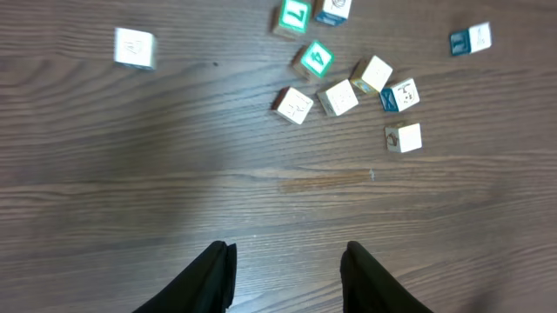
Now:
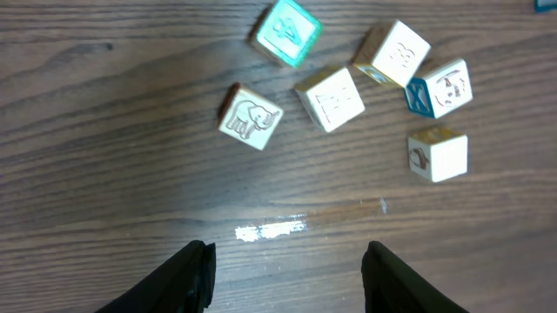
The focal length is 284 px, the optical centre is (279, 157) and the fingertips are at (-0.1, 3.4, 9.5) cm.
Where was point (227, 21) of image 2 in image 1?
[280, 54]
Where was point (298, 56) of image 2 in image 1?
[322, 73]
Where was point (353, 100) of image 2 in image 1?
[352, 97]
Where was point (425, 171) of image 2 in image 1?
[396, 147]
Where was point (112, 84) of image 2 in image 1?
[214, 85]
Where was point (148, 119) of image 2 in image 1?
[231, 107]
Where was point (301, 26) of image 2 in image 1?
[324, 56]
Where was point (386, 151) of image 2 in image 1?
[372, 136]
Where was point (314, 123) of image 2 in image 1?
[328, 114]
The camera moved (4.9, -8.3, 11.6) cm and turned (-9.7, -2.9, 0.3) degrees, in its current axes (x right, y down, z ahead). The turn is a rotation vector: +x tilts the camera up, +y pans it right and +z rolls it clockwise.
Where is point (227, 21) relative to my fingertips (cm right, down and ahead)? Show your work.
In image 1: (280, 54)
Lens distortion: small
Without the rotation = (280, 54) rotated by (9.7, 2.9, -0.3) degrees = (294, -5)
Disparity in x = 294 - 227 = 67 px
Pixels from centre = 294 - 279 = 15 px
Depth = (focal length * move right - pixels from centre * move ahead) / disparity = (284 * 4.9 - 15 * 11.6) / 67 = (1391.6 - 174) / 67 = 1217.6 / 67 = 18.2 cm
Right of the camera = (x - centre x) * depth / focal length = (227 - 279) * 18.2 / 284 = -3.3 cm
Down from the camera = (y - centre y) * depth / focal length = (21 - 157) * 18.2 / 284 = -8.7 cm
Offset = (right, down, depth) - fingertips = (-3.3, -8.7, 18.2) - (-0.1, 3.4, 9.5) = (-3.2, -12.1, 8.7) cm
Between the fingers? no
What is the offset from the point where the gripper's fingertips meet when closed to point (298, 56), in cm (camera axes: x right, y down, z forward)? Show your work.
In image 1: (322, 73)
Lens distortion: small
Without the rotation = (322, 73) rotated by (9.7, 2.9, -0.3) degrees = (340, 16)
Disparity in x = 340 - 298 = 42 px
Pixels from centre = 340 - 279 = 61 px
Depth = (focal length * move right - pixels from centre * move ahead) / disparity = (284 * 4.9 - 61 * 11.6) / 42 = (1391.6 - 707.6) / 42 = 684 / 42 = 16.3 cm
Right of the camera = (x - centre x) * depth / focal length = (298 - 279) * 16.3 / 284 = 1.1 cm
Down from the camera = (y - centre y) * depth / focal length = (56 - 157) * 16.3 / 284 = -5.8 cm
Offset = (right, down, depth) - fingertips = (1.1, -5.8, 16.3) - (-0.1, 3.4, 9.5) = (1.2, -9.2, 6.8) cm
Between the fingers? no
